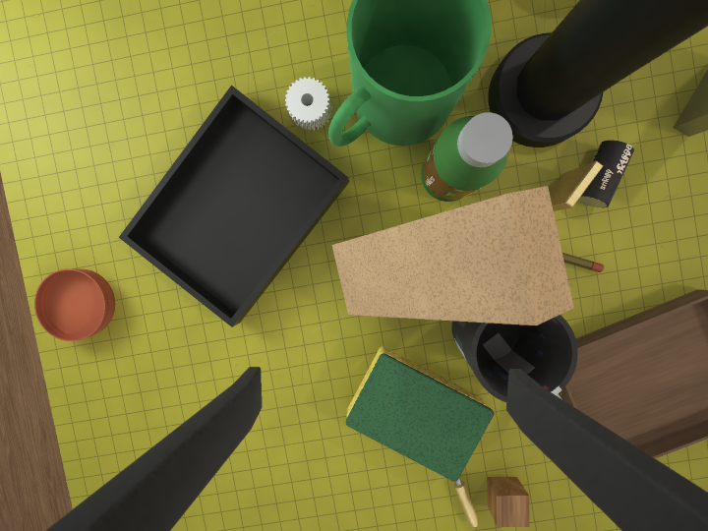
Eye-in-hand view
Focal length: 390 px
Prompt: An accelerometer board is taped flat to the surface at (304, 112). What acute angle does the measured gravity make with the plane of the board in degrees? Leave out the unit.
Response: 90

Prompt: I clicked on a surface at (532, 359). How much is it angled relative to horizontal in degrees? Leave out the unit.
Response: 87

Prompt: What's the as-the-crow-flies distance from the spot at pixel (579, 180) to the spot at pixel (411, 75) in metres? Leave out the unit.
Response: 0.165

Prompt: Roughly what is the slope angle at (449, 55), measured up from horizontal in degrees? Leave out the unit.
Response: 90

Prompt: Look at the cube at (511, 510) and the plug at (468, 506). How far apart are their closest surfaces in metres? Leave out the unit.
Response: 0.012

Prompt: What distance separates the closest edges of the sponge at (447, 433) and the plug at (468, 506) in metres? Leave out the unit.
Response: 0.008

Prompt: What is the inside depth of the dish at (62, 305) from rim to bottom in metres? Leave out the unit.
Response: 0.012

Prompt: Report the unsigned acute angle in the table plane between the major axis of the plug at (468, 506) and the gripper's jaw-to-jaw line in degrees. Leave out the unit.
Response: 68

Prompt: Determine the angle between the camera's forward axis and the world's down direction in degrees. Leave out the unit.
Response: 3

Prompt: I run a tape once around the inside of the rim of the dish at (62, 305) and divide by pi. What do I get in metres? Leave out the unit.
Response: 0.063

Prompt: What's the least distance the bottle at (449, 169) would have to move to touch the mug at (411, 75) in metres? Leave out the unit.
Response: 0.012

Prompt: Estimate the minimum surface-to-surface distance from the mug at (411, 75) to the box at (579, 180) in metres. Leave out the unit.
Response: 0.111

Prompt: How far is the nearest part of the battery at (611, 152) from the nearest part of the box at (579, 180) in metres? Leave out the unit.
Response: 0.007

